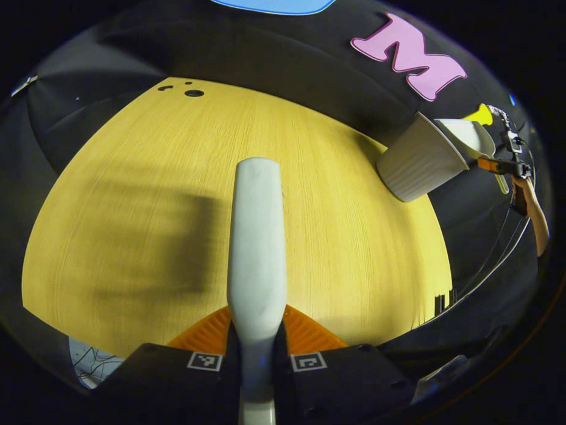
Of point x=256, y=222 and point x=283, y=75, the one sitting further away is point x=283, y=75.
Measured point to point, point x=275, y=186 and point x=259, y=105 are 45.7 centimeters apart.
The estimated depth of point x=323, y=82 from the camera is 45.8 centimeters.
The distance between the camera and point x=259, y=105 comes out to 46.9 centimeters.
Point x=303, y=175 and point x=323, y=82 sit about 38.2 centimeters from each other.
Ranking point x=303, y=175 and point x=310, y=96 by depth, the farther comes out as point x=310, y=96.
Straight-line distance, point x=283, y=75 to point x=310, y=96: 12.2 centimeters.
Point x=275, y=186 appears at a camera distance of 14.4 centimeters.
